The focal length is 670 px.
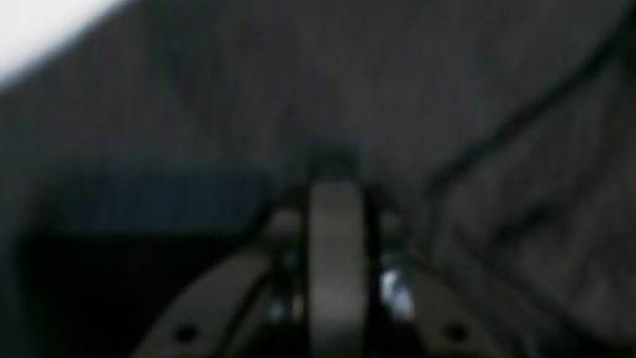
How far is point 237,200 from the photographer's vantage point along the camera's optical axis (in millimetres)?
143

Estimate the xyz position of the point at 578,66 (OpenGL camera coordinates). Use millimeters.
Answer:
(57, 24, -149)

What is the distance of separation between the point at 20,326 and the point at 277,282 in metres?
0.073

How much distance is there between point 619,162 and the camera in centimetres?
15.2

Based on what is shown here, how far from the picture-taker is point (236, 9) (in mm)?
138

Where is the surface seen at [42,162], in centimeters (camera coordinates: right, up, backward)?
(-5.5, 0.3, -13.7)

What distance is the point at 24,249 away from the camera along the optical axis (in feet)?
0.454

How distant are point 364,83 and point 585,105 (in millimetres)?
50

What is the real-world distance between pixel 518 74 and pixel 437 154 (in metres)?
0.024

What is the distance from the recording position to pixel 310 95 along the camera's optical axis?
0.142 metres

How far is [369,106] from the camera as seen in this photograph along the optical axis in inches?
5.68

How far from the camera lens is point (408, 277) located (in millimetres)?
97

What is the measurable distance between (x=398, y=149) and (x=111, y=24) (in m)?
0.063

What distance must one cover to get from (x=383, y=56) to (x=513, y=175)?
0.128 feet

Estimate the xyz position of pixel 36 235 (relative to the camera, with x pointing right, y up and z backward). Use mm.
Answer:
(-58, -12, -138)

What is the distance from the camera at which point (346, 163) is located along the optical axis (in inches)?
5.69

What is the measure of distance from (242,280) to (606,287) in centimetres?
9.9

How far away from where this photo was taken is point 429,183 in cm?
14.7
